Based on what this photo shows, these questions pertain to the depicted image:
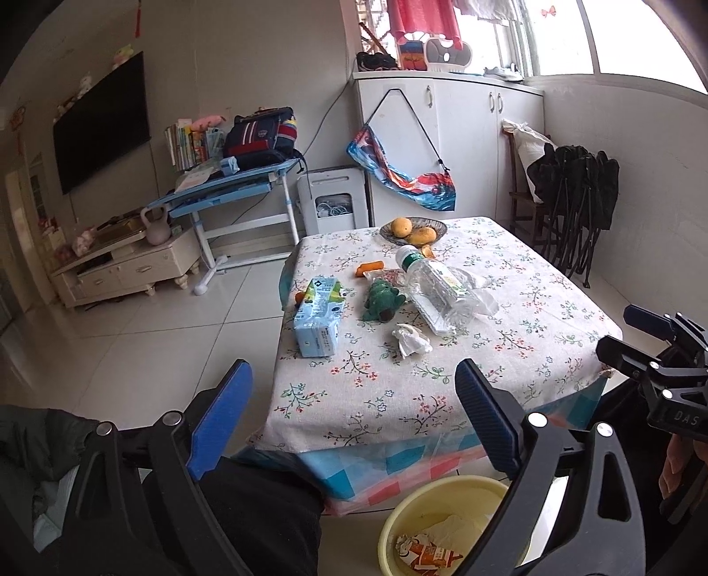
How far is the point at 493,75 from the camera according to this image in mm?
1066

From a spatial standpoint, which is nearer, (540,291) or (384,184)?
(540,291)

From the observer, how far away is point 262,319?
3.708ft

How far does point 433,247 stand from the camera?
548 millimetres

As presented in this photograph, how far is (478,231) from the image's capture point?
23.12 inches

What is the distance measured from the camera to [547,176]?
96.3cm

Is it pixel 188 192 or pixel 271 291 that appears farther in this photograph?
pixel 271 291

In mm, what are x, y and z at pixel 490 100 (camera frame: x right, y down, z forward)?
(780, -1058, 1128)

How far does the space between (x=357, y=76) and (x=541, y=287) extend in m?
1.286

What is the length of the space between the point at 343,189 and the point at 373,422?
1309 millimetres

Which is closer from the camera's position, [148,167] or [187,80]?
[187,80]

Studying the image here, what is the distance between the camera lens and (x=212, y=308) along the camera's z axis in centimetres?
124.6

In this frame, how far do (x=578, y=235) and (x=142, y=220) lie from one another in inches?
95.13

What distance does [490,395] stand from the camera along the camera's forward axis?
8.1cm

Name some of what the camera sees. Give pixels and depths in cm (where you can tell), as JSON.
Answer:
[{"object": "small green toy", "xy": [381, 301], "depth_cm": 36.6}, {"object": "table", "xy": [552, 284], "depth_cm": 37.6}, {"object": "crumpled white tissue", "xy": [410, 339], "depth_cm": 30.5}, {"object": "blue tissue pack", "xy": [319, 315], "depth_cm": 32.8}, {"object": "clear plastic bottle", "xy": [436, 289]}, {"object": "bin", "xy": [447, 523]}]

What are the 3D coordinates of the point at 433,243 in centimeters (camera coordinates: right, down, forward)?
(16.9, -9.3, 54.6)

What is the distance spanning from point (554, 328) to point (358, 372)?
27.4cm

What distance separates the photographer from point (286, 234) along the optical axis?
1666 millimetres
